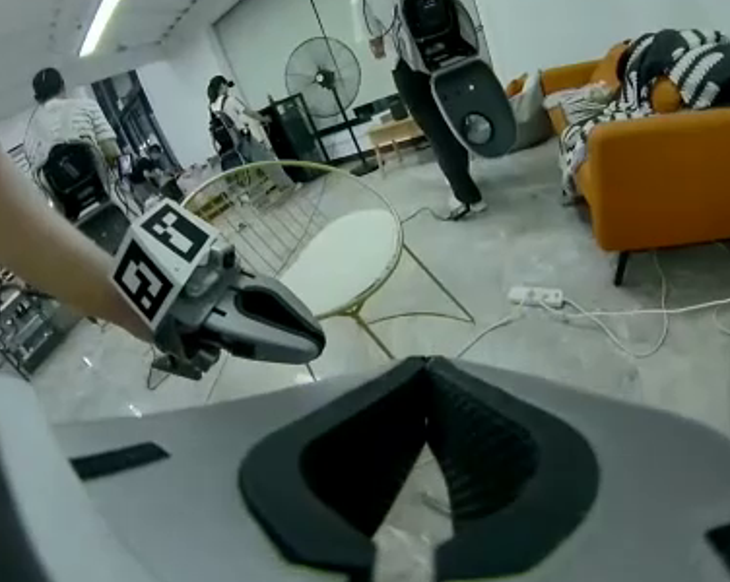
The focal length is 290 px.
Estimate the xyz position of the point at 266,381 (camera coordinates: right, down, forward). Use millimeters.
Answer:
(-399, 373, 1227)

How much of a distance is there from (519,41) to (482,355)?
2.61 metres

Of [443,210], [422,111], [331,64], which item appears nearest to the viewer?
[422,111]

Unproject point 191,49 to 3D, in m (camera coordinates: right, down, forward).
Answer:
(-2.713, -3.201, 3.109)

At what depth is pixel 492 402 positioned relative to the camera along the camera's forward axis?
7.8cm

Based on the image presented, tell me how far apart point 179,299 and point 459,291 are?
1.01 meters

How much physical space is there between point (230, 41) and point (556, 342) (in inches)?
188.09

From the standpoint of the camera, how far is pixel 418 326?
1.08m

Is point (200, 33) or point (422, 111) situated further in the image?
point (200, 33)

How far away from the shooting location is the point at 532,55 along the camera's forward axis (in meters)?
1.70

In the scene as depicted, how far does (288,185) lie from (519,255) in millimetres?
2960

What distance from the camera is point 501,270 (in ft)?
3.56

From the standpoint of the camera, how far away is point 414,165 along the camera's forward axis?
2438 millimetres

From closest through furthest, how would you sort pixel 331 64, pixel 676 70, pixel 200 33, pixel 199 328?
pixel 199 328 < pixel 676 70 < pixel 331 64 < pixel 200 33

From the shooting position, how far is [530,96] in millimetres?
1528

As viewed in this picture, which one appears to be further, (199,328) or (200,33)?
(200,33)

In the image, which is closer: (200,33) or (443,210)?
(443,210)

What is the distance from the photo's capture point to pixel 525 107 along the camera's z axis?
157.6cm

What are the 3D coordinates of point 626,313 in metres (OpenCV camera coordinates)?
(0.777, 0.116, 0.696)

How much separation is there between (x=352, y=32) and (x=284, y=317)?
3469mm

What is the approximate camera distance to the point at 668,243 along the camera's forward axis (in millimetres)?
578

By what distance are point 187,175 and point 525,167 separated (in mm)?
4865

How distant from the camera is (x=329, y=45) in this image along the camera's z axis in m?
2.24
